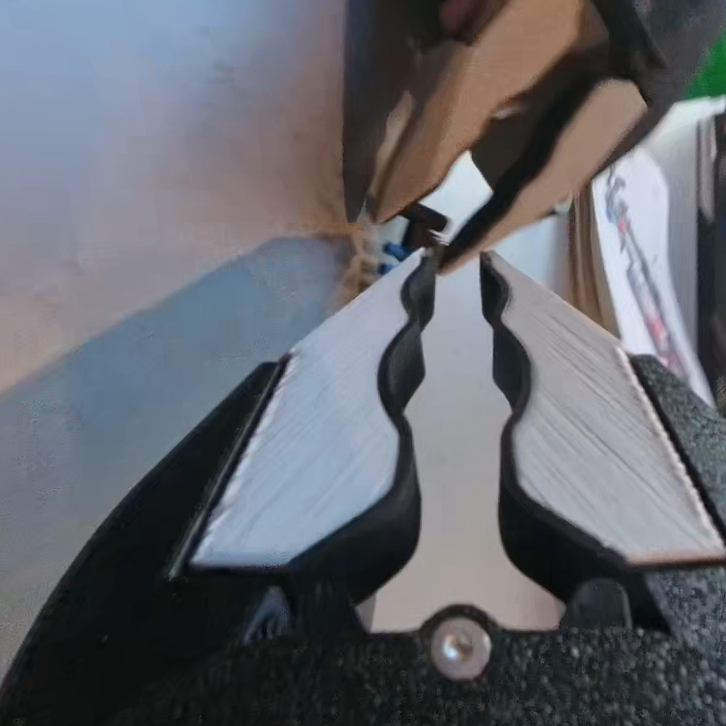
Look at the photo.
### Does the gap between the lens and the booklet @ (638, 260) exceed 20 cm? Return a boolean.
True

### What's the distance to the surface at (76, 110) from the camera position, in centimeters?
14.1 cm

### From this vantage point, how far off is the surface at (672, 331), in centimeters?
37.5 cm

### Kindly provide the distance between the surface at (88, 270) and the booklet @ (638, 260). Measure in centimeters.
34.5 cm

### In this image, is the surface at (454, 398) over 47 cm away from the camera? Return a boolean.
False

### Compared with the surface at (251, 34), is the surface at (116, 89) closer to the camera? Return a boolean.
True

